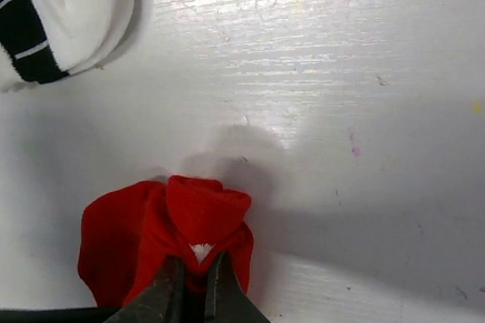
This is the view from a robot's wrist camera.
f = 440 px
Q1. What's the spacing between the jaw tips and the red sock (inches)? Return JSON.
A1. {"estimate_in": 0.7}

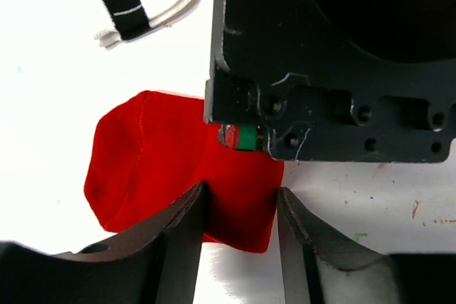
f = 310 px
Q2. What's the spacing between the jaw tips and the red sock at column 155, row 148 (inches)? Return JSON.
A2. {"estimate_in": 2.2}

